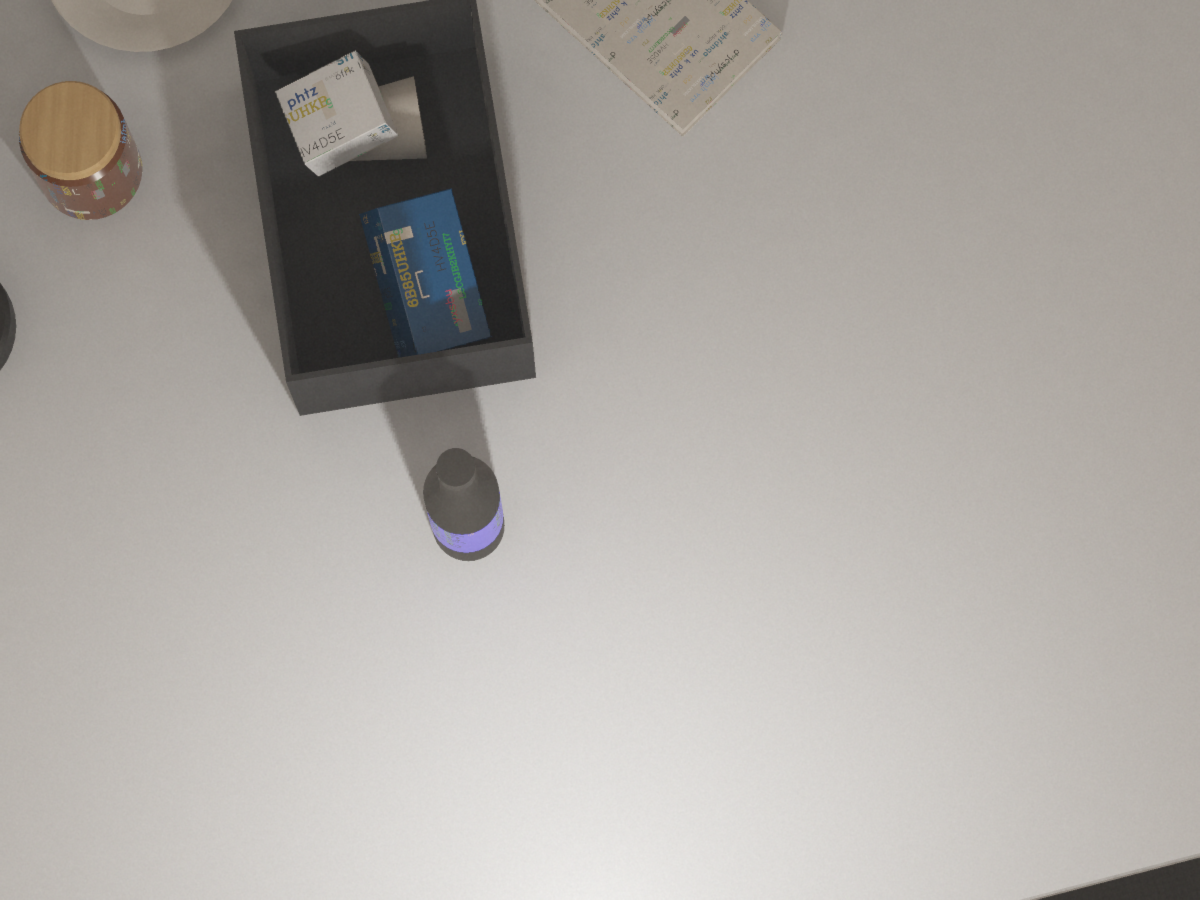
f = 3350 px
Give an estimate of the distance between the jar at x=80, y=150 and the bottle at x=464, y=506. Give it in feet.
1.5

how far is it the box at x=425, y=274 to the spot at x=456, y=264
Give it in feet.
0.1

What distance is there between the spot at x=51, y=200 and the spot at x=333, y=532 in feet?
1.2

